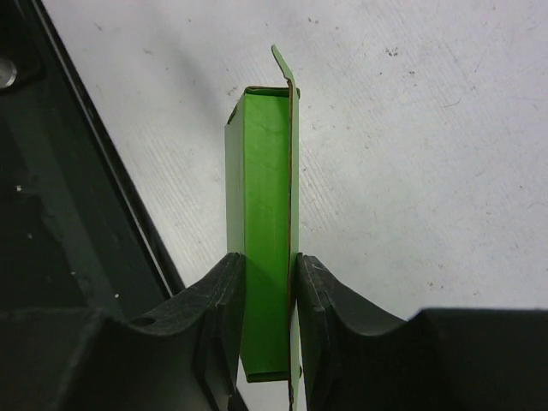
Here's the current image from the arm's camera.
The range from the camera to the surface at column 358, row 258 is 0.294m.
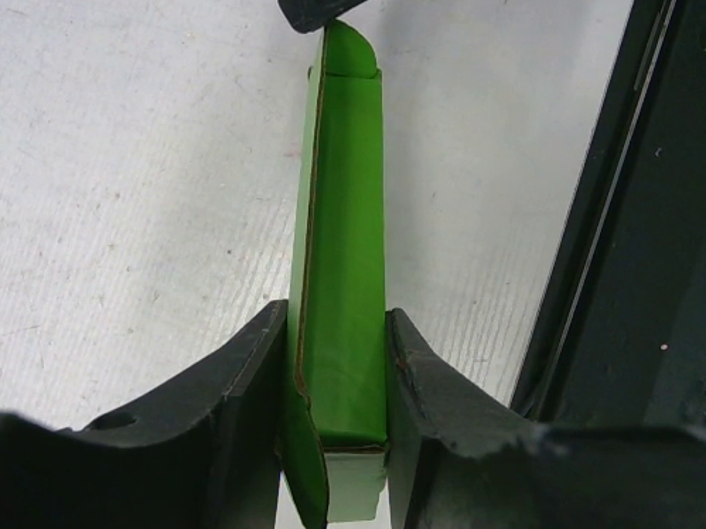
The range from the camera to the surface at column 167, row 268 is 0.255m.
